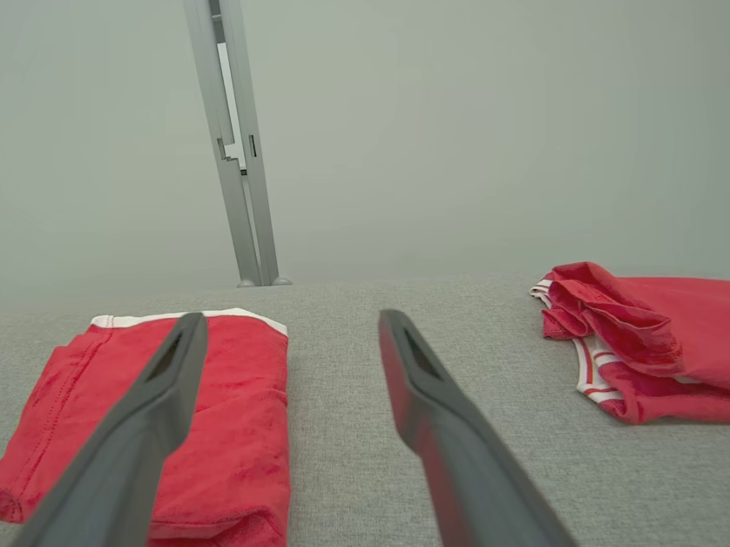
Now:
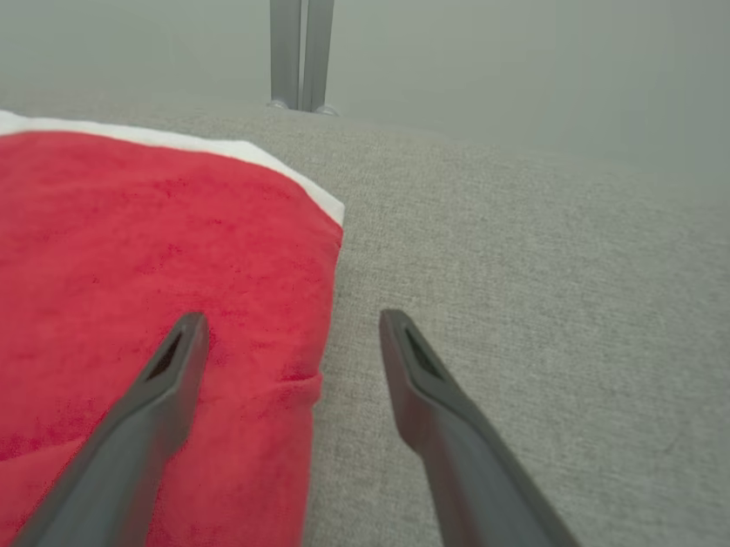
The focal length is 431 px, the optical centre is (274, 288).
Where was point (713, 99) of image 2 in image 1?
[531, 218]
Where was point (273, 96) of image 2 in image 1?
[242, 278]
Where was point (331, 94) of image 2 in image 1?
[283, 269]
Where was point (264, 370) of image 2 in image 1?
[259, 388]
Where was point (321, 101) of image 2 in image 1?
[276, 276]
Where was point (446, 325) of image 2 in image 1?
[348, 372]
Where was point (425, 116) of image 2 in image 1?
[351, 270]
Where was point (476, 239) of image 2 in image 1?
[362, 332]
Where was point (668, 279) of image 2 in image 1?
[465, 328]
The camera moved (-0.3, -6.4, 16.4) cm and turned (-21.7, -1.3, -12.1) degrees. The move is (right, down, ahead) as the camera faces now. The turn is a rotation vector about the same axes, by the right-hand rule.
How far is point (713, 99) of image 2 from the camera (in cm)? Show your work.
Match in image 1: (531, 218)
Lens distortion: too large to triangulate
Depth ~ 44.3 cm
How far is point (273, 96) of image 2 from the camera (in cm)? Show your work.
Match in image 1: (242, 278)
Lens distortion: small
Without the rotation = (242, 278) rotated by (21.7, 1.3, 12.1) degrees = (271, 100)
Disparity in y = 100 - 96 = 4 px, too small to triangulate
Depth ~ 59.6 cm
